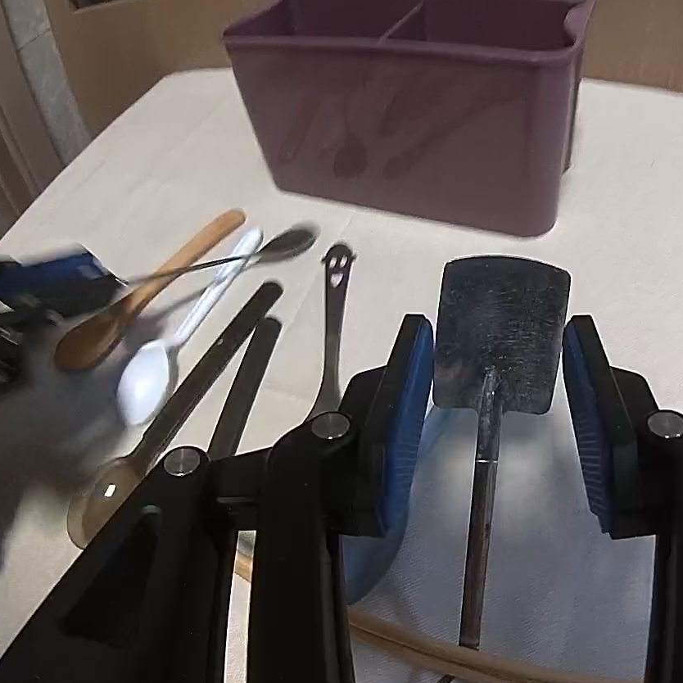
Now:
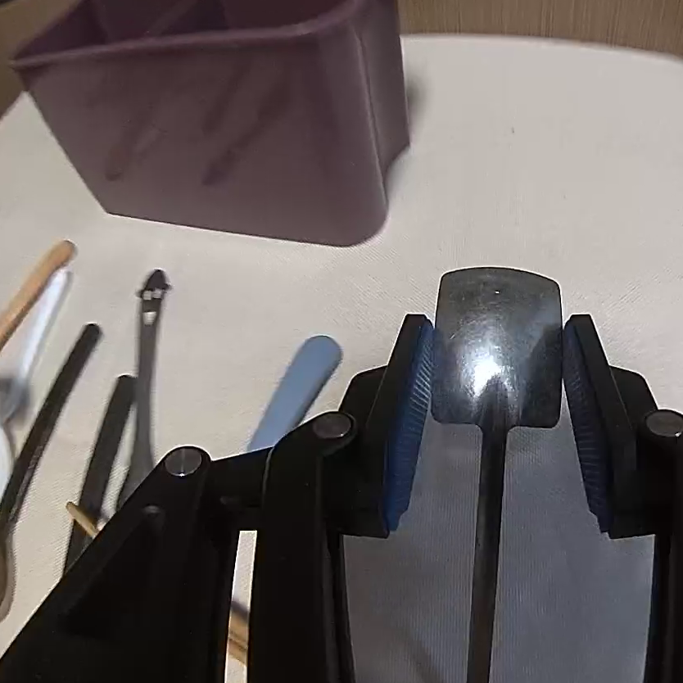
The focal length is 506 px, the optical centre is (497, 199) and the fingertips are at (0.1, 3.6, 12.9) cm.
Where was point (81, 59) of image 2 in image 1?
[291, 47]
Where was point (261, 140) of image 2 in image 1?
[445, 144]
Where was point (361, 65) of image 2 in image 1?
[569, 92]
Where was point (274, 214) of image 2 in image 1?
[454, 206]
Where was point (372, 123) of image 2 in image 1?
[565, 142]
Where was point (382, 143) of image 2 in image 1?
[564, 160]
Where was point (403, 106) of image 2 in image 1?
[571, 134]
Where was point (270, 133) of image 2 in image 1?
[455, 140]
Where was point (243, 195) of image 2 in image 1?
[423, 187]
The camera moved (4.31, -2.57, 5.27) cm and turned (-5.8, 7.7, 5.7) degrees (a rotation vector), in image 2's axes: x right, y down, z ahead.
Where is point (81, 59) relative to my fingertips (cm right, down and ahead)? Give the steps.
Match in image 1: (291, 47)
Lens distortion: too large to triangulate
Depth by eye ≈ 14.1 cm
Right of the camera ≈ -16.2 cm
Down from the camera ≈ -5.5 cm
Offset = (right, down, depth) − fingertips = (-16.2, -5.5, 14.1) − (0.1, 3.6, 12.9) = (-16.3, -9.1, 1.2) cm
If I closed now, would that point be between the fingertips? no
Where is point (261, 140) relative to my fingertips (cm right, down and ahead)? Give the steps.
Match in image 1: (445, 144)
Lens distortion: too large to triangulate
Depth by eye ≈ 16.8 cm
Right of the camera ≈ -8.5 cm
Down from the camera ≈ -2.2 cm
Offset = (right, down, depth) − fingertips = (-8.5, -2.2, 16.8) − (0.1, 3.6, 12.9) = (-8.6, -5.8, 3.9) cm
If I closed now, would that point be between the fingertips? no
